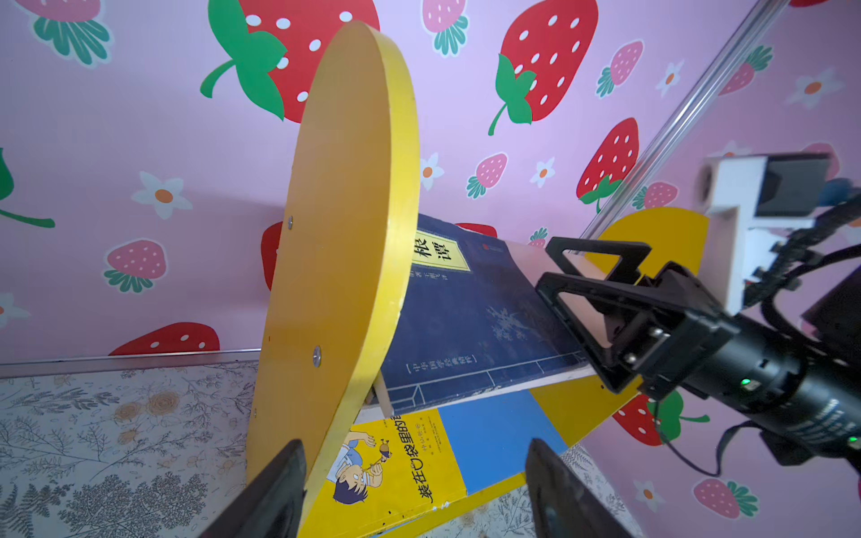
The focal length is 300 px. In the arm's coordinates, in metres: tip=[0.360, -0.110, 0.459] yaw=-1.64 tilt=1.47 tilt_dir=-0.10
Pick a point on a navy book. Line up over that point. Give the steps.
Navy book: pixel (480, 339)
Where the gripper would land: below the image
Offset right in the image ≈ 0.051 m
Offset up in the image ≈ 0.090 m
Image right, in the arm's axes = (cos(yaw), sin(yaw)) = (cos(-1.64), sin(-1.64)) = (-0.069, -0.998)
Image up, in the arm's axes = (-sin(yaw), cos(yaw)) = (0.998, -0.069)
Move = offset right × image right + offset up × image up = 0.051 × (-0.069, -0.998) + 0.090 × (0.998, -0.069) = (0.086, -0.057) m
Goal = tip + move = (0.360, -0.110) + (0.086, -0.057) = (0.446, -0.167) m
Distance to move = √(0.086² + (-0.057)²) = 0.103 m
Lined up before moving (within 0.02 m)? 0.103 ≥ 0.02, so no
